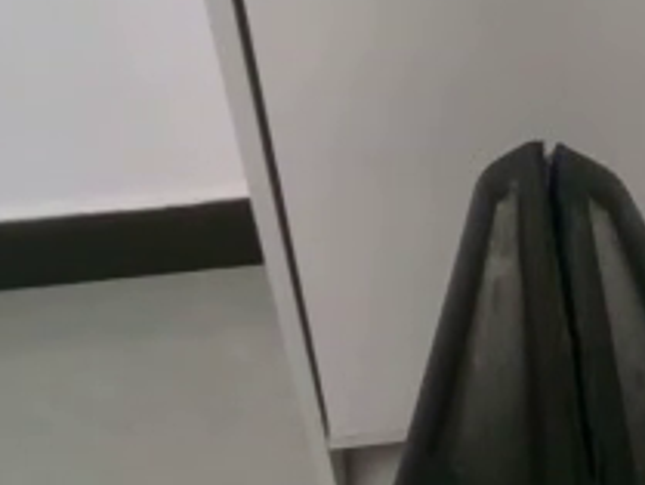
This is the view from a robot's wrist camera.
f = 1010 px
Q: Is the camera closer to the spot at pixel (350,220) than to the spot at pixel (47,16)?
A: yes
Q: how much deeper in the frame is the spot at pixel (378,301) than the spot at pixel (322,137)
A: Around 7.0 centimetres deeper.
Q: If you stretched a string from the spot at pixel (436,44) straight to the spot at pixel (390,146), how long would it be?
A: Somewhere around 4.8 centimetres.
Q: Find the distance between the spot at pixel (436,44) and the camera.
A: Around 35.2 centimetres.
